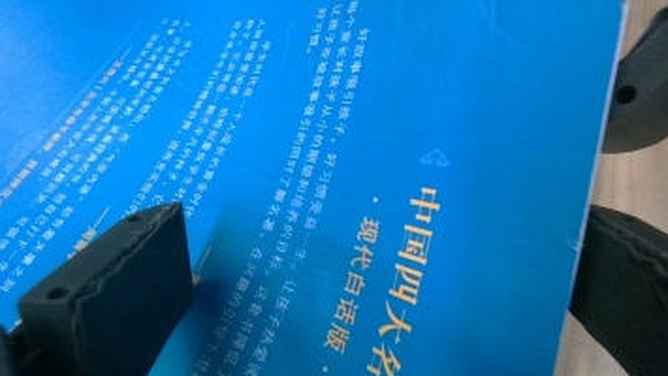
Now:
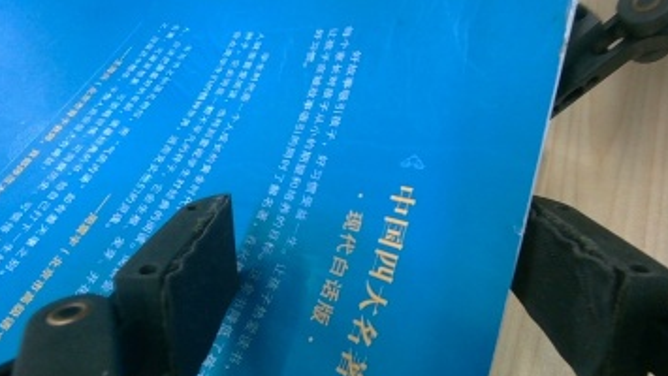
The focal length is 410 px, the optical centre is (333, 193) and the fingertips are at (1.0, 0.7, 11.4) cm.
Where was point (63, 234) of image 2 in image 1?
[60, 251]
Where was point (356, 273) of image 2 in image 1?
[374, 292]
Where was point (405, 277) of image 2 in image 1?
[431, 298]
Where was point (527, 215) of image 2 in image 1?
[585, 224]
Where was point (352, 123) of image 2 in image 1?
[363, 114]
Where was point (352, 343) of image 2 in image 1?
[373, 375]
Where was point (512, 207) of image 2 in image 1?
[564, 207]
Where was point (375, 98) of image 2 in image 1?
[387, 83]
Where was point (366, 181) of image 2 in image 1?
[381, 183]
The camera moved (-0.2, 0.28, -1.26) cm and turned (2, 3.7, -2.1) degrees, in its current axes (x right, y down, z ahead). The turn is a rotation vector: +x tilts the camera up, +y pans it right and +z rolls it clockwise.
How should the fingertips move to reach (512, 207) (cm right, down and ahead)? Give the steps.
Same point in image 1: (564, 207)
Lens distortion: small
Corrected for the turn = (564, 207) rotated by (-2, -3.7, 2.1) degrees = (530, 228)
Parallax in y = 228 - 207 = 21 px
Pixels from centre = 228 - 193 = 35 px
Depth = (focal length * move down - pixels from centre * move ahead) / parallax = (410 * 0.28 - 35 * (-1.26)) / 21 = (114.8 - (-44.1)) / 21 = 158.9 / 21 = 7.6 cm
Right of the camera = (x - centre x) * depth / focal length = (512 - 333) * 7.6 / 410 = 3.3 cm
Down from the camera = (y - centre y) * depth / focal length = (207 - 193) * 7.6 / 410 = 0.3 cm
From the fingertips = (right, down, depth) - fingertips = (3.3, 0.3, 7.6) - (1.0, 0.7, 11.4) = (2.3, -0.4, -3.8) cm
Would the fingertips close on that exact spot? maybe
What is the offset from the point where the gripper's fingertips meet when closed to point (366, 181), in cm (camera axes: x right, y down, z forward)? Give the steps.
Same point in image 1: (381, 183)
Lens distortion: small, but the parallax is too slight for a reliable depth
Depth by eye ~ 10.4 cm
Right of the camera = (x - centre x) * depth / focal length = (366 - 333) * 10.4 / 410 = 0.8 cm
Down from the camera = (y - centre y) * depth / focal length = (181 - 193) * 10.4 / 410 = -0.3 cm
From the fingertips = (right, down, depth) - fingertips = (0.8, -0.3, 10.4) - (1.0, 0.7, 11.4) = (-0.2, -1.0, -1.0) cm
Would the fingertips close on that exact spot? maybe
